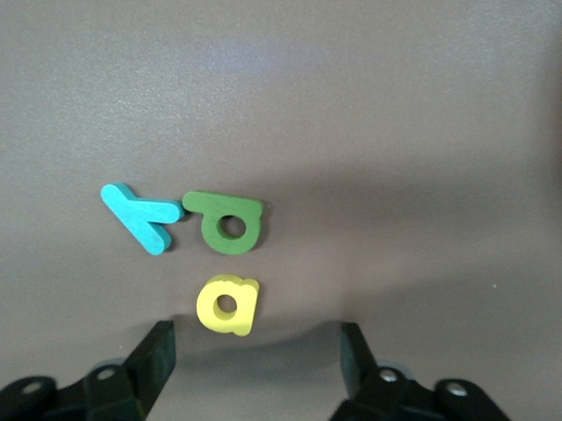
A string stretched from the spot at column 349, row 161 to the spot at column 426, row 59 would measure 50 millimetres.
In this image, the depth of the spot at column 31, row 361 is roughly 159 millimetres.
The spot at column 526, row 333 is farther from the camera than the spot at column 426, row 59 by 21 millimetres.
Of the two, the spot at column 230, row 403 and the spot at column 349, row 161, the farther is the spot at column 230, row 403.
From the spot at column 3, row 246 to the spot at column 230, row 403 it is 126 millimetres.
The distance between the lens and the spot at column 345, row 266 is 150 millimetres.
Looking through the camera, the spot at column 3, row 246 is about 149 millimetres away.
